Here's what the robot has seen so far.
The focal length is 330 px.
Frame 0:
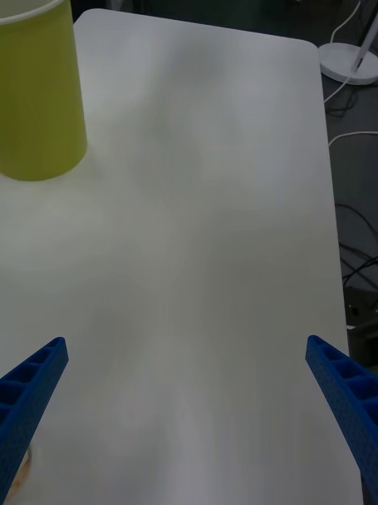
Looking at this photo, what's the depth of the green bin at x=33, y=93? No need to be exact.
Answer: Close to 40 centimeters.
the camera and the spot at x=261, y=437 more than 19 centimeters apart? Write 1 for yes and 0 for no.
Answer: 1
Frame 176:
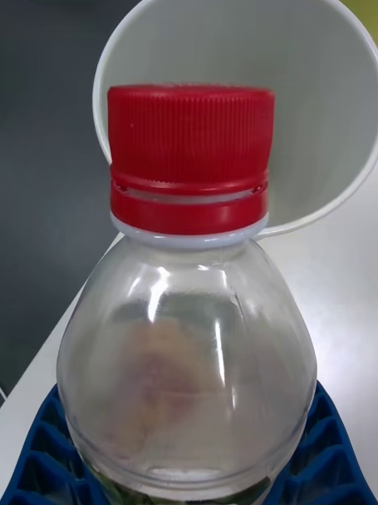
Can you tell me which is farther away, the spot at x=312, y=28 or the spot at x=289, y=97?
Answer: I'd go with the spot at x=289, y=97.
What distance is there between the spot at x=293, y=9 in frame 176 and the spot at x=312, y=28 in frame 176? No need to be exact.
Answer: Best guess: 2 centimeters.
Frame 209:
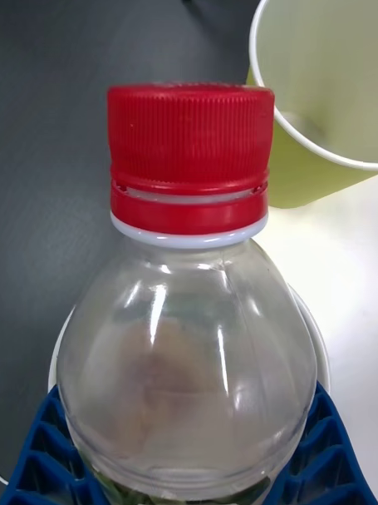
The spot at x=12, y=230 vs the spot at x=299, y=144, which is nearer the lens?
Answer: It's the spot at x=299, y=144.
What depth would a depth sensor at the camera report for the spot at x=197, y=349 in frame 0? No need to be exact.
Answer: Close to 38 centimeters.
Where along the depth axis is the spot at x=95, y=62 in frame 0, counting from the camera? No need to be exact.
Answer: The depth is 71 centimeters.
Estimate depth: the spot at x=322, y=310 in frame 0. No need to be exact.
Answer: Maybe 42 centimeters.
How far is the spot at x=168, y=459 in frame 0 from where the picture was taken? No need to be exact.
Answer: Looks like 32 centimeters.
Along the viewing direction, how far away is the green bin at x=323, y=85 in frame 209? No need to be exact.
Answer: Estimated at 42 centimeters.
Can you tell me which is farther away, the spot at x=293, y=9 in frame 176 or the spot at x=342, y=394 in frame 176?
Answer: Farther: the spot at x=342, y=394 in frame 176
